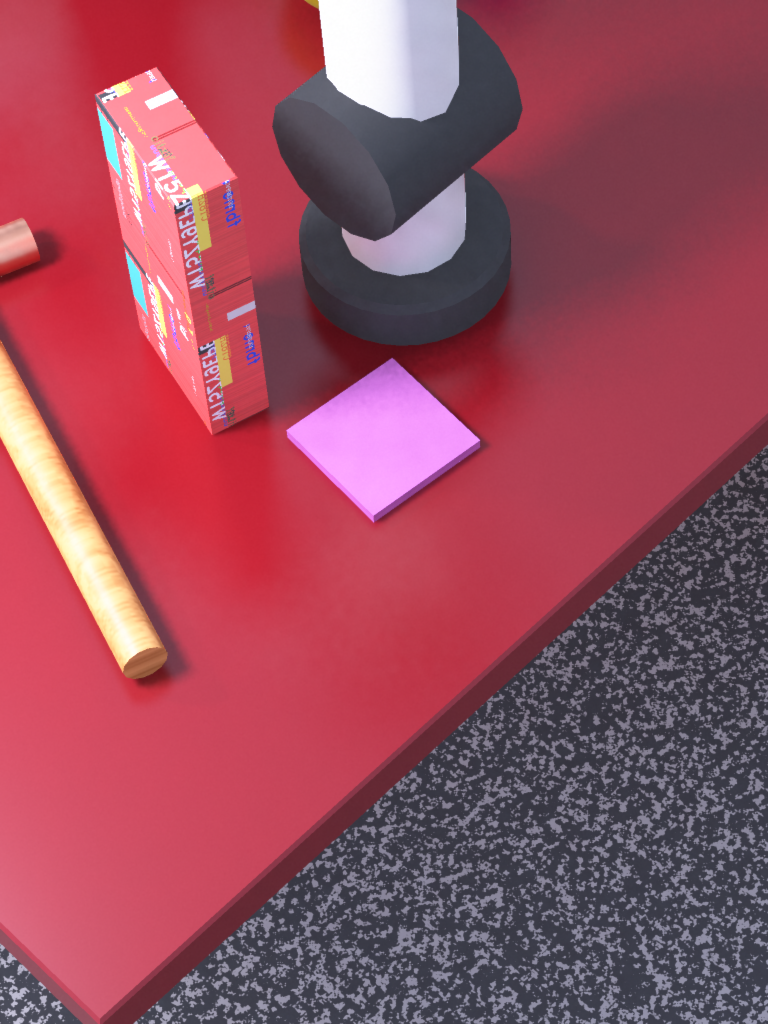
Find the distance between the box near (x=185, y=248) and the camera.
1.37 metres

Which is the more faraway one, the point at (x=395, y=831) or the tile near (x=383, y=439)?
The point at (x=395, y=831)

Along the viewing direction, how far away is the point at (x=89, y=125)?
1.63 metres

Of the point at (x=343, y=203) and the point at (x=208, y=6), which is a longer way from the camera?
The point at (x=208, y=6)

